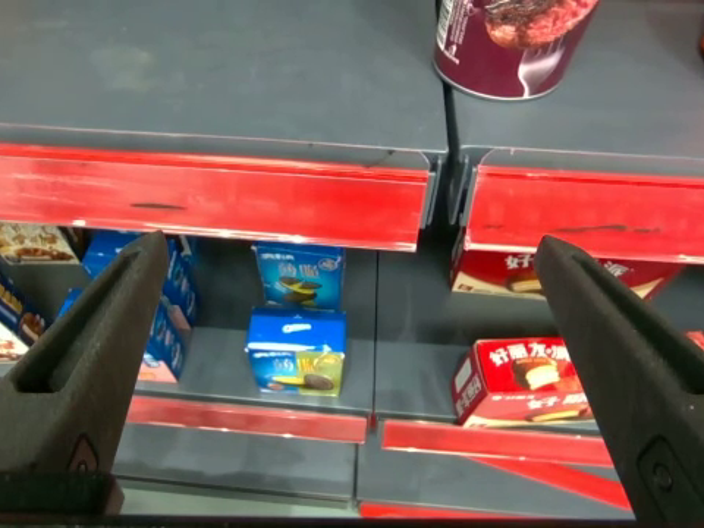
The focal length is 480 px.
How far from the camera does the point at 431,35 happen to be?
0.268 m

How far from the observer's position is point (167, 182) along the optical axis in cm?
22.4

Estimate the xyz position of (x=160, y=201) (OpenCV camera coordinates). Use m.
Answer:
(-0.095, -0.031, 0.230)

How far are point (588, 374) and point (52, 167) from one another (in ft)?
0.779

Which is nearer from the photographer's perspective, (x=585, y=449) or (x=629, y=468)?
(x=629, y=468)

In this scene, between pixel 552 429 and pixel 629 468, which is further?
pixel 552 429

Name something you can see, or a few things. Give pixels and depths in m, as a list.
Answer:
- red lip [148, 184]: 0.224 m
- purple can [506, 44]: 0.215 m

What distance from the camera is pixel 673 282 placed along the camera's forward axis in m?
0.674

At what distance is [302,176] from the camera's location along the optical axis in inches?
8.67

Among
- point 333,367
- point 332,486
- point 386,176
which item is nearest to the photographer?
point 386,176

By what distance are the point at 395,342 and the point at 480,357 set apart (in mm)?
138

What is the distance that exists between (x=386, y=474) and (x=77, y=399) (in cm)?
78.1

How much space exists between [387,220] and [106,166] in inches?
5.39

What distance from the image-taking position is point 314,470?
31.38 inches

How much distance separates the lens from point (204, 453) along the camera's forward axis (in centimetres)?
80.9

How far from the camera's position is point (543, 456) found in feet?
1.896

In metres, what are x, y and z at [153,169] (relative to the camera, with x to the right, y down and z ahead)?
(-0.094, -0.045, 0.219)

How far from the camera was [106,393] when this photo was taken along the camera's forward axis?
0.084 meters
